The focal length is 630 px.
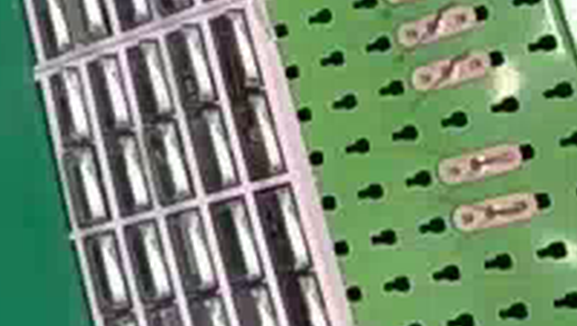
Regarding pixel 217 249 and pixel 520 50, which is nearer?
pixel 217 249

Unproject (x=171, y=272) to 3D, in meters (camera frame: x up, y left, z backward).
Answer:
(-0.098, 0.105, -0.549)

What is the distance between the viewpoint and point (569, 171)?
2.170 ft

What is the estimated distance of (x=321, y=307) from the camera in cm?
53.3

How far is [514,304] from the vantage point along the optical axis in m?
0.662

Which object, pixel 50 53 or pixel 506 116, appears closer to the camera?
pixel 50 53

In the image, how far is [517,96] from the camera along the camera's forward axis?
26.48 inches

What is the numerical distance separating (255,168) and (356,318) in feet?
0.753

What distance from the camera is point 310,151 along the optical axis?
698 millimetres

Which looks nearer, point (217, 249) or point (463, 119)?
point (217, 249)

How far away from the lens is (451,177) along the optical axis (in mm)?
676

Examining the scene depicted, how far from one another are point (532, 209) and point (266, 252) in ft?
0.935

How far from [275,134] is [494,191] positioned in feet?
0.830

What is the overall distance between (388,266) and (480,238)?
0.310ft

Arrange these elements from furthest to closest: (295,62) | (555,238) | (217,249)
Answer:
(295,62), (555,238), (217,249)

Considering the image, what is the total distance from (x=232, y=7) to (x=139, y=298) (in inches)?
10.85

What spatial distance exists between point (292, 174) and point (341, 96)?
0.182 m

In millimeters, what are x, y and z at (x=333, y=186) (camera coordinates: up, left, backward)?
(-25, -45, -693)

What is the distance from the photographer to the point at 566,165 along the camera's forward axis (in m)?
0.663

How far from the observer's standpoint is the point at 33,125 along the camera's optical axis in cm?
55.4

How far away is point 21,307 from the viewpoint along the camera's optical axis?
474mm

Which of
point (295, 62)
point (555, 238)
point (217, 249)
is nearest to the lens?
point (217, 249)

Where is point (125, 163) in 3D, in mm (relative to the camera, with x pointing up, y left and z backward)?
(0, 150, -559)
